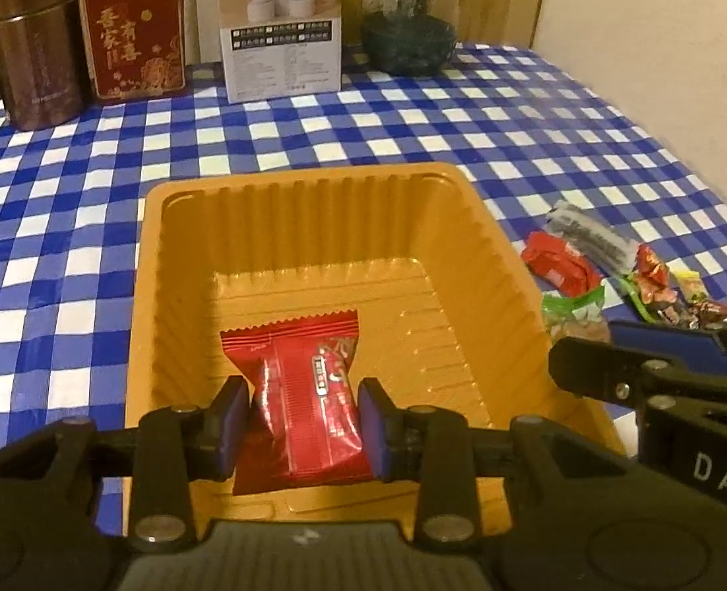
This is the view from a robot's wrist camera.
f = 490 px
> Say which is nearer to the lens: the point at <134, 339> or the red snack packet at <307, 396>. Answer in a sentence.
The red snack packet at <307, 396> is closest.
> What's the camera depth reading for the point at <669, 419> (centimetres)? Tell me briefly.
Somewhere near 9.6 cm.
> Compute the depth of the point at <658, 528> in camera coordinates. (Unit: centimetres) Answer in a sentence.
I'd say 5.7 cm.
